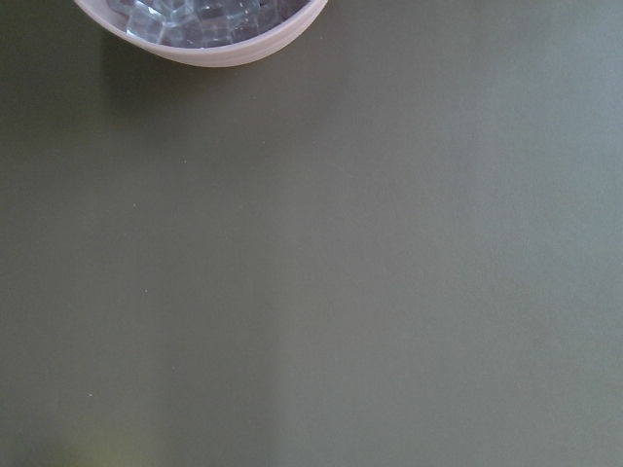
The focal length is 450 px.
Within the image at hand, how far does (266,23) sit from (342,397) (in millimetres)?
283

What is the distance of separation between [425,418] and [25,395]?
324 millimetres

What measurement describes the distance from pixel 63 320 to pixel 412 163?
309 mm

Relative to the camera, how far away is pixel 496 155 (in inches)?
14.01

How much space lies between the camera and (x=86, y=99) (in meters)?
0.368

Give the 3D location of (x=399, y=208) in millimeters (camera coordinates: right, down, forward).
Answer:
(69, -19, 358)

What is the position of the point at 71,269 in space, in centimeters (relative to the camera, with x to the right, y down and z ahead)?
(-19.6, 3.0, 36.7)

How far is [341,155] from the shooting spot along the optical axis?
36.0cm

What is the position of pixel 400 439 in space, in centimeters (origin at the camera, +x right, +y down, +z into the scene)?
(6.9, 16.4, 35.5)

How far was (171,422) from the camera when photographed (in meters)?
0.362

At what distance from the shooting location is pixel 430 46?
0.359m

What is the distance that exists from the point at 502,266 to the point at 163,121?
29.6cm

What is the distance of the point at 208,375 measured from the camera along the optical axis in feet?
1.185

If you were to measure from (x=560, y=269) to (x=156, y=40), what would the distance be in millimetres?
343

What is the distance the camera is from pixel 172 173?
1.197 feet

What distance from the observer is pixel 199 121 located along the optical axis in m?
0.365

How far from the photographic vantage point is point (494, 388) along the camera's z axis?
0.353 meters

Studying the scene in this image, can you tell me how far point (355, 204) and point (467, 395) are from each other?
0.571 feet
